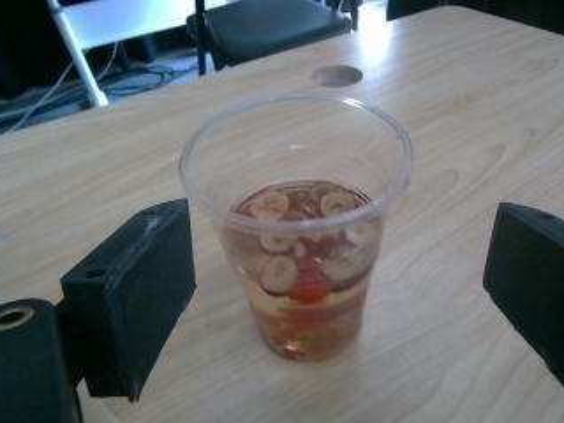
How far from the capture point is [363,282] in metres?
0.134

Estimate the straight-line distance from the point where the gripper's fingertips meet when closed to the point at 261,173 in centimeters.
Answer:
5.1

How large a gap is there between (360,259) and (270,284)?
0.030 metres

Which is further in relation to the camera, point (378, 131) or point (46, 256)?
point (46, 256)

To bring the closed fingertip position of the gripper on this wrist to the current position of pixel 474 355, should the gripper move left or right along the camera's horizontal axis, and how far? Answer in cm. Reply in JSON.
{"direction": "right", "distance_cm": 6.6}

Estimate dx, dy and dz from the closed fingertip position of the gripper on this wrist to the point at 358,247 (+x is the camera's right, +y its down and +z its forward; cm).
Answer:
(0.7, 0.3, 0.2)

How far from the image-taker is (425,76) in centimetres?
34.7

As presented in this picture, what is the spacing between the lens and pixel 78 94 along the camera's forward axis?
173.6 centimetres

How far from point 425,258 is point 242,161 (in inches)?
4.44

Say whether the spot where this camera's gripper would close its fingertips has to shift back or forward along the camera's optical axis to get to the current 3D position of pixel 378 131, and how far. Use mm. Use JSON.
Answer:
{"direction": "forward", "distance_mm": 22}

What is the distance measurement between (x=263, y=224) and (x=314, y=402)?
0.089 meters

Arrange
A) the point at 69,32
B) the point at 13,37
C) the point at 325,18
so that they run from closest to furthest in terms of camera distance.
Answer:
the point at 325,18
the point at 69,32
the point at 13,37

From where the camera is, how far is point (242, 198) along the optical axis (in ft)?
0.482

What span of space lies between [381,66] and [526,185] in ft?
0.652

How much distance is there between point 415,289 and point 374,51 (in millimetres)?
298

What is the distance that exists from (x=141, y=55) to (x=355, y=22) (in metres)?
1.246

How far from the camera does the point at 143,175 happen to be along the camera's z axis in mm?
275

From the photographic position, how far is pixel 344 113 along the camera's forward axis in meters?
0.141

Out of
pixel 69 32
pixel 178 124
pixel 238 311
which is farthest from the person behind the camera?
pixel 69 32

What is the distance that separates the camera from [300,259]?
0.112 m

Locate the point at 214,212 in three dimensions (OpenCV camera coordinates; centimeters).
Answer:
(-1.7, 0.0, 9.9)

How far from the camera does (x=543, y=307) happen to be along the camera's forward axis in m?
0.079

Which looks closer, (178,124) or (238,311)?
(238,311)

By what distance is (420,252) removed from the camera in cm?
20.0

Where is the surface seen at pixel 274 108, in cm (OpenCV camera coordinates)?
(-0.3, -3.9, 14.4)

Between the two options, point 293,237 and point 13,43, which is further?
point 13,43

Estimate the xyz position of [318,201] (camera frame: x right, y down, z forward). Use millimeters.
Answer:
(14, -4, 146)
